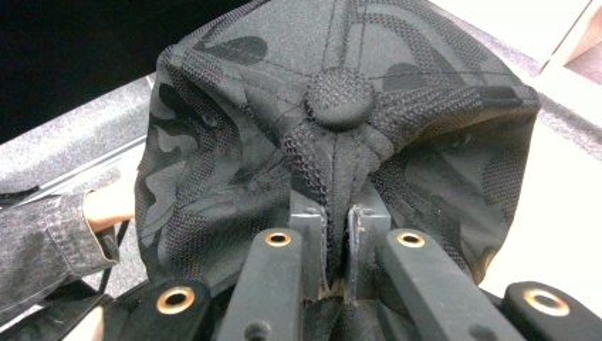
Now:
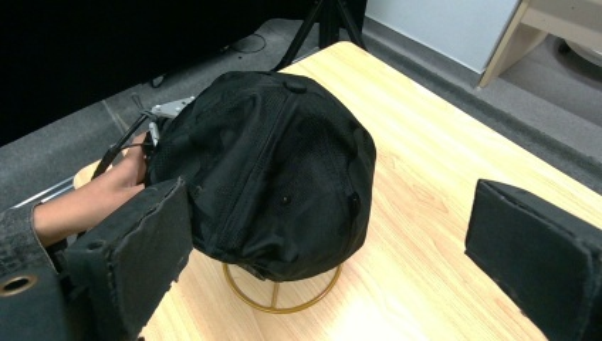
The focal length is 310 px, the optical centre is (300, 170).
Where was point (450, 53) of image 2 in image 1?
[509, 38]
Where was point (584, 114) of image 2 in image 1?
out of view
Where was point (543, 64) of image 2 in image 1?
out of view
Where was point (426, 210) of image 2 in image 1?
hidden
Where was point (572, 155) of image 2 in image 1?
out of view
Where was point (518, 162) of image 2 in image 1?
[591, 178]
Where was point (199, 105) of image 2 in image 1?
moved
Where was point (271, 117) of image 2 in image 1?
moved
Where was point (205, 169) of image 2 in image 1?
moved
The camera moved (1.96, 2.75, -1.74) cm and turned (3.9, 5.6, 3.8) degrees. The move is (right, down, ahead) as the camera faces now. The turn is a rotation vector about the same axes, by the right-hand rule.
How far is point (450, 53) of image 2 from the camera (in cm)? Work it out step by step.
In image 1: (509, 38)
Lens distortion: small
Without the rotation = (509, 38) rotated by (-3.9, -5.6, -3.8) degrees = (455, 57)
Disparity in x = 455 - 450 = 5 px, too small to triangulate
Depth by eye ≈ 149.2 cm
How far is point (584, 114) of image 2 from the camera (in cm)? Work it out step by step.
In image 1: out of view, so can't triangulate
Depth by eye ≈ 133.6 cm
